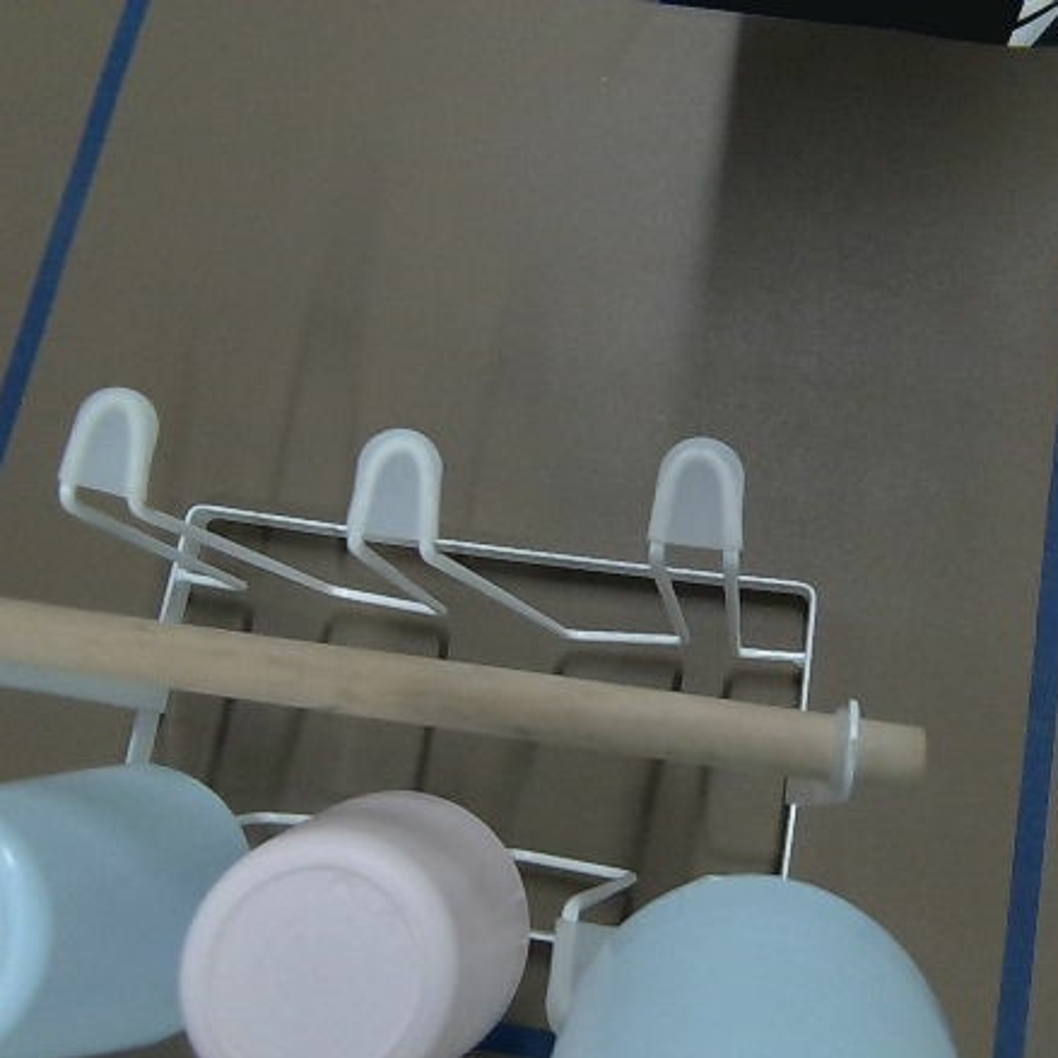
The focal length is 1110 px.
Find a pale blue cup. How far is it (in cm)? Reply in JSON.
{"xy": [748, 1023], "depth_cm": 14.7}
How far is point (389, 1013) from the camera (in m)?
0.225
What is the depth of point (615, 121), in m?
0.447
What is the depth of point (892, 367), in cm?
42.0
